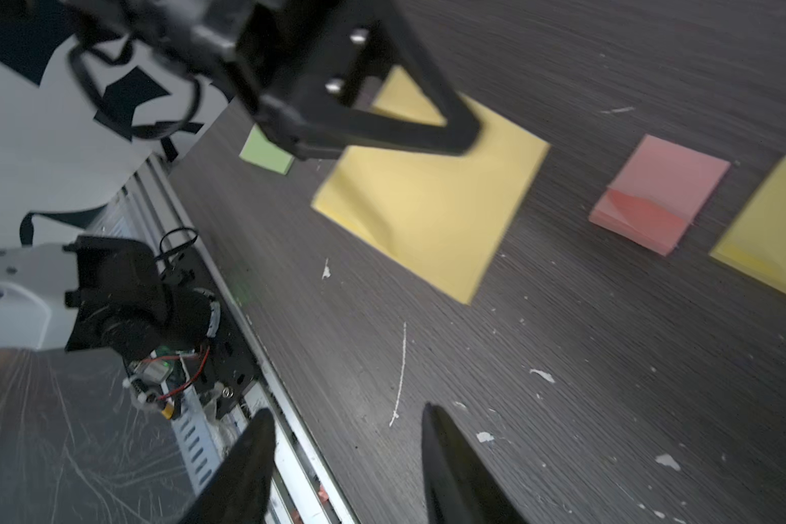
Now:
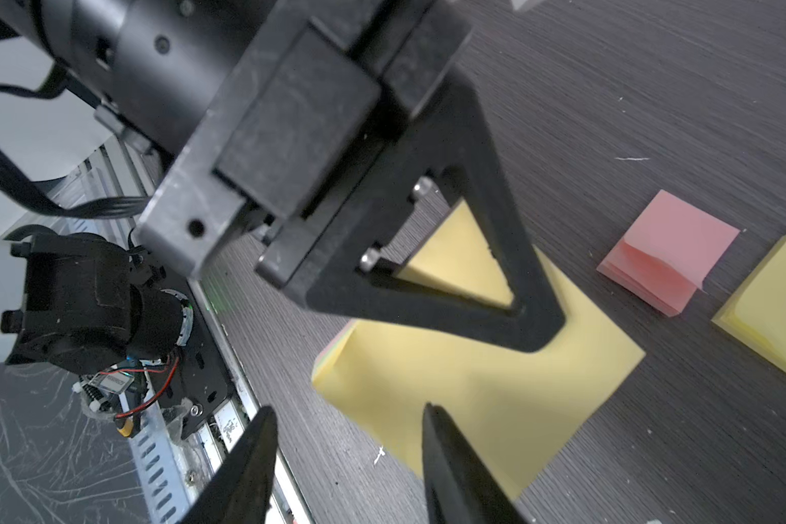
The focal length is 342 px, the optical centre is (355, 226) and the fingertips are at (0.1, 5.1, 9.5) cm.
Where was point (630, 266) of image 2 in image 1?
[620, 211]
